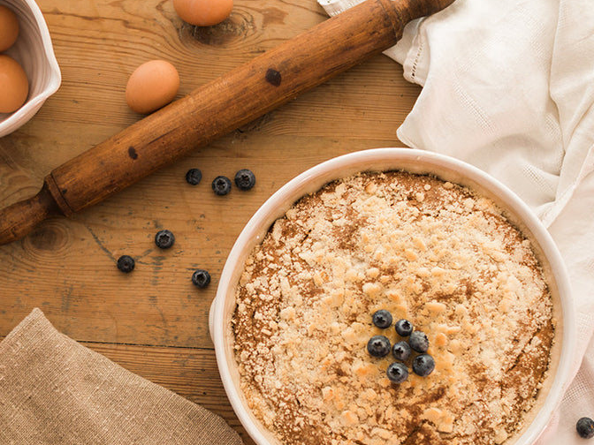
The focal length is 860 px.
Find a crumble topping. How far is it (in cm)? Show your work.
Location: (415, 282)
Endpoints: (235, 353), (551, 302)
Apparent size = √((551 − 235)² + (353 − 302)²) = 320 px
Real size ≈ 25.6 cm
Distance from the camera = focal length × real size ÷ apparent size = 860 × 25.6 ÷ 320 = 68.8 cm
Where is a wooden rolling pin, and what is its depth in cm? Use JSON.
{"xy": [224, 108], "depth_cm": 78.4}
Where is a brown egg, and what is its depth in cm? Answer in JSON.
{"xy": [201, 2], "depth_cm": 79.2}
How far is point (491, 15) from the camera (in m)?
0.802
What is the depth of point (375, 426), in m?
0.681
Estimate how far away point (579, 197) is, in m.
0.790
